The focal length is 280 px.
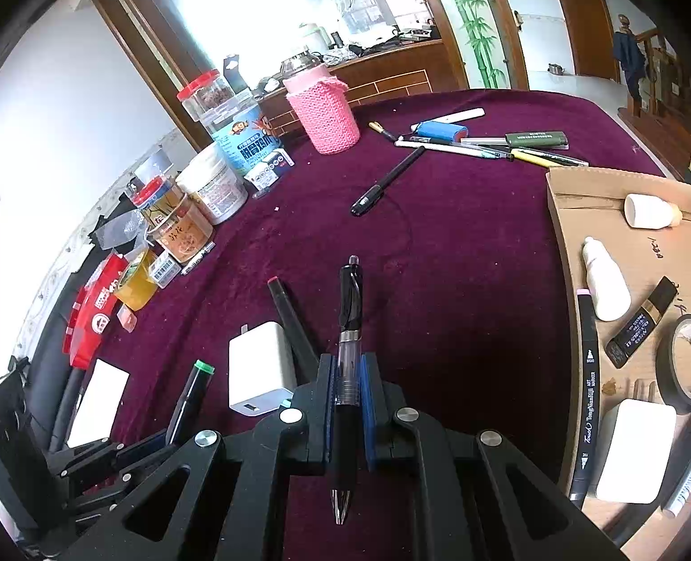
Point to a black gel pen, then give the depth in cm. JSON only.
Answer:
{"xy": [350, 304], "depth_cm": 13.9}

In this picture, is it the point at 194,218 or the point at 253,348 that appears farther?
the point at 194,218

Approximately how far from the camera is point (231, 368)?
0.579 ft

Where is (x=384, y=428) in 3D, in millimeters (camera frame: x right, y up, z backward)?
(12, -44, -73)

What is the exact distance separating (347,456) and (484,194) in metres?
0.24

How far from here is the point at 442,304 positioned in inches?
6.90

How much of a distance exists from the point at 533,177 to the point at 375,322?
21.4cm

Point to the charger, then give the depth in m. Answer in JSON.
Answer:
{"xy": [261, 371], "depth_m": 0.166}

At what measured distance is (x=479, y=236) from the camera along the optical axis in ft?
0.65

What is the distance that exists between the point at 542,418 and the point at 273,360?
166 millimetres

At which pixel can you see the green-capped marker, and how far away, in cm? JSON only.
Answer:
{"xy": [191, 393], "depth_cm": 14.6}

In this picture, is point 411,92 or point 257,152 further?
point 411,92

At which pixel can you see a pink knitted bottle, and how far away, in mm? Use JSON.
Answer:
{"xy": [328, 116], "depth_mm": 348}

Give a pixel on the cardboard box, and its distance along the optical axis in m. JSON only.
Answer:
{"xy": [565, 241], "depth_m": 0.122}

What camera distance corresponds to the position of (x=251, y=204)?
40.2cm

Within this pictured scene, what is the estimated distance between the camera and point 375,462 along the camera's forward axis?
6.4cm

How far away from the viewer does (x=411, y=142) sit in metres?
0.32

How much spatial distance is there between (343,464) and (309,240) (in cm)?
22.2

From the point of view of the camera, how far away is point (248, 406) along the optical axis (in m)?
0.16

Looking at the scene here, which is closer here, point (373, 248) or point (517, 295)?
point (517, 295)

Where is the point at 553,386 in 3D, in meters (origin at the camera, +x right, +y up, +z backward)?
(0.116, -0.057, -0.112)

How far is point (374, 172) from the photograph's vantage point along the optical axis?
0.32 m
